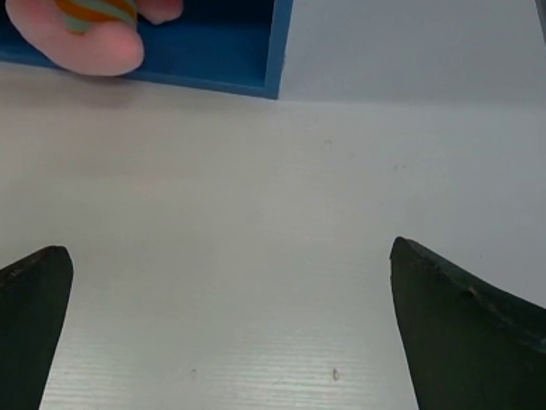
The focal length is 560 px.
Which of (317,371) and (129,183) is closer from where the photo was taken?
(317,371)

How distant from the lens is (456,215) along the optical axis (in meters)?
0.420

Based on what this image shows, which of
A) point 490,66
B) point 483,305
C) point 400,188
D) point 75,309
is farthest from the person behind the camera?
point 490,66

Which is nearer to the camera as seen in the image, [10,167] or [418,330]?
[418,330]

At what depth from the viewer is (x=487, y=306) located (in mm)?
97

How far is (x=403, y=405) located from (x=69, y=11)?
344mm

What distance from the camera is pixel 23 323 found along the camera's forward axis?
11.6 centimetres

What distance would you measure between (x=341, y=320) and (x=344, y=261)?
42mm

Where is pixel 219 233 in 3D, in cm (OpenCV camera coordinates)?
(-3.8, 2.0, 39.6)

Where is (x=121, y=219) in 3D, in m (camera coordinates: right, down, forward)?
(-0.109, 0.010, 0.393)

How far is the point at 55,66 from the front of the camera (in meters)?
0.438

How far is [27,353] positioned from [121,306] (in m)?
0.257

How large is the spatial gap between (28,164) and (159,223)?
4.33 inches

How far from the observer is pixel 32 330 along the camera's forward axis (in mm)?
121

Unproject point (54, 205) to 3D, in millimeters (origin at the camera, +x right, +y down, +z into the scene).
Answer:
(-158, 1, 393)

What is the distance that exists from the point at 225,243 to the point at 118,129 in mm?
124

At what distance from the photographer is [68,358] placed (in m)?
0.351

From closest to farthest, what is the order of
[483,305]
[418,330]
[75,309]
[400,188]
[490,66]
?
1. [483,305]
2. [418,330]
3. [75,309]
4. [400,188]
5. [490,66]

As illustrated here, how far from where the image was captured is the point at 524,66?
0.487 meters

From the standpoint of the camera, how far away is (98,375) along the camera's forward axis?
1.144 feet

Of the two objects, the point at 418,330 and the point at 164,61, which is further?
the point at 164,61

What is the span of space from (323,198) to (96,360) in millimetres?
193

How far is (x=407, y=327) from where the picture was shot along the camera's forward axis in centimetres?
13.6
